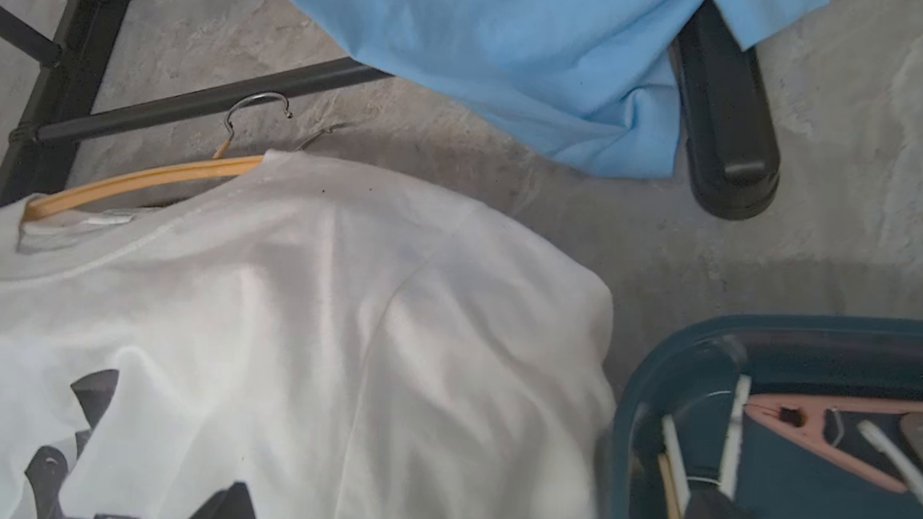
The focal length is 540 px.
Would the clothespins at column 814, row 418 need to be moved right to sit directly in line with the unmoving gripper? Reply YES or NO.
NO
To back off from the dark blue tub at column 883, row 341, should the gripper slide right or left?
left
